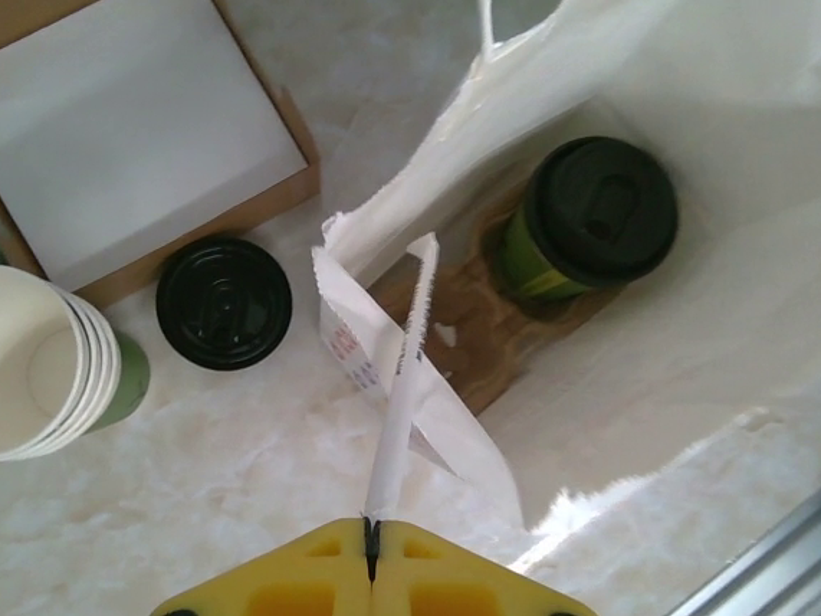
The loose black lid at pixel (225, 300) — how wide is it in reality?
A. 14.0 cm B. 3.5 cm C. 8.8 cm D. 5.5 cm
C
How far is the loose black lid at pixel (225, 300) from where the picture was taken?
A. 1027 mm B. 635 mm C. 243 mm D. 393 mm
D
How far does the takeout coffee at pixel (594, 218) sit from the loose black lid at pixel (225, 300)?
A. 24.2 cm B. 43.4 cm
A
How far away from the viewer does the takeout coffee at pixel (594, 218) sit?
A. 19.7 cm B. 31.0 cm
B
